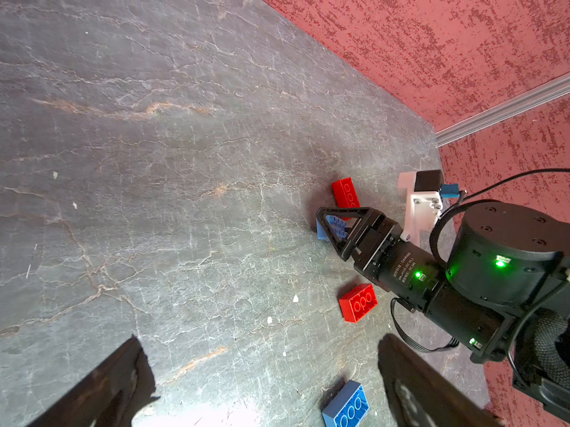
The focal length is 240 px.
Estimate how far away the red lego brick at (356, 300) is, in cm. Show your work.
True size ≈ 4.4 cm
Opposite edges: (350, 290), (366, 313)
Size in the image = √((366 − 350)² + (313 − 290)²) = 28 px
Depth = focal length × true size ÷ size in the image = 240 × 4.4 ÷ 28 = 37.7 cm
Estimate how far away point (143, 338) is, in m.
0.22
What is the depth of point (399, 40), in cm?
49.6
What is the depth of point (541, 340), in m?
0.18
